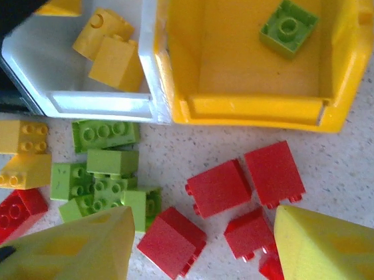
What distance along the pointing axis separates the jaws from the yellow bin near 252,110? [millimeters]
Approx. 99mm
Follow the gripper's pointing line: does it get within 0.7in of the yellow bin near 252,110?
No
